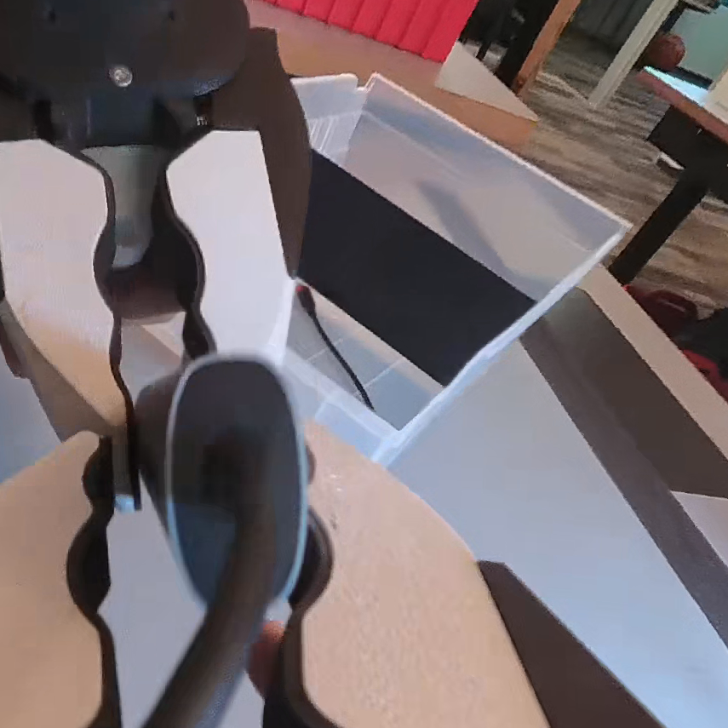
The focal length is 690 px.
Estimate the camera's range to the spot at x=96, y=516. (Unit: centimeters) The spot at x=96, y=516 sits about 9.3cm away.
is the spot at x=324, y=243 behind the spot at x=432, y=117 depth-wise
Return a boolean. false
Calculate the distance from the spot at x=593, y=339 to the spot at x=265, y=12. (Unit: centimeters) It comes to 48.8cm.
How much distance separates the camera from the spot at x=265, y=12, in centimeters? Maybe 80.2cm.
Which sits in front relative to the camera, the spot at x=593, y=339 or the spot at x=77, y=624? I'd say the spot at x=77, y=624.
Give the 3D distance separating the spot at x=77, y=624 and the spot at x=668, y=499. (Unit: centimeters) 47.3cm
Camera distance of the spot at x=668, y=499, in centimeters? I'd estimate 48.8cm.
